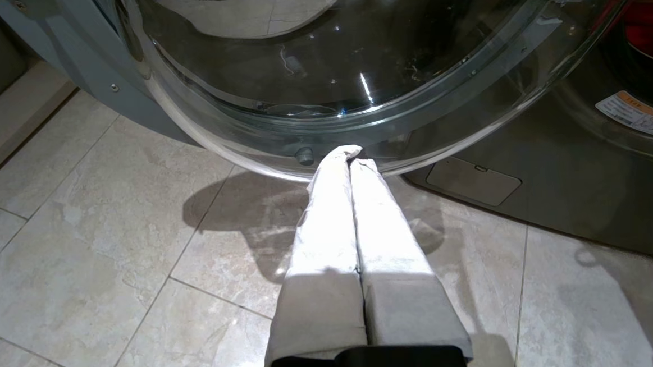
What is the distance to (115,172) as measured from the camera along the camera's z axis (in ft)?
2.893

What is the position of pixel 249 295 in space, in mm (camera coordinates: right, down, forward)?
(-158, 227, 732)

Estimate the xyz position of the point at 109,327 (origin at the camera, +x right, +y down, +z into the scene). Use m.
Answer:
(-0.427, 0.283, 0.694)

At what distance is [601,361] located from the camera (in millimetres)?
693

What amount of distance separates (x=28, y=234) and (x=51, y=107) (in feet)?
1.339

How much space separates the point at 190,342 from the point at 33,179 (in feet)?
1.929

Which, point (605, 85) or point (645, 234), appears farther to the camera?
point (645, 234)

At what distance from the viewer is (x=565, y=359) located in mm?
691

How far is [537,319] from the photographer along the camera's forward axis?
72.7cm

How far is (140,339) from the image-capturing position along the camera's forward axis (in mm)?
684

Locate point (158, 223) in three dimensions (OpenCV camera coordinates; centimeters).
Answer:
(-38.1, 9.0, 80.9)

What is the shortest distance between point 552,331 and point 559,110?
1.442 feet

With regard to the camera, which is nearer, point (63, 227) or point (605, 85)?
point (605, 85)

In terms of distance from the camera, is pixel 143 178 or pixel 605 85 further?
pixel 143 178

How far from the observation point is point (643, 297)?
0.761m

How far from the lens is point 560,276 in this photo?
2.548ft

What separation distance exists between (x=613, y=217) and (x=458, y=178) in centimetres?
29.7

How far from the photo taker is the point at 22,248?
77.5 cm

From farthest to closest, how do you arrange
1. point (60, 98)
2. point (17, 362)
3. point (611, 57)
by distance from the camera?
point (60, 98) → point (17, 362) → point (611, 57)

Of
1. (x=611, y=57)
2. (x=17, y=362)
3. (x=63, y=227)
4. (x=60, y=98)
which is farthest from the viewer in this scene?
(x=60, y=98)

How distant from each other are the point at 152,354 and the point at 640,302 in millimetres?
976

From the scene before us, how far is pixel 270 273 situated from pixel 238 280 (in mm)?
68

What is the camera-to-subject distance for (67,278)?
743 millimetres
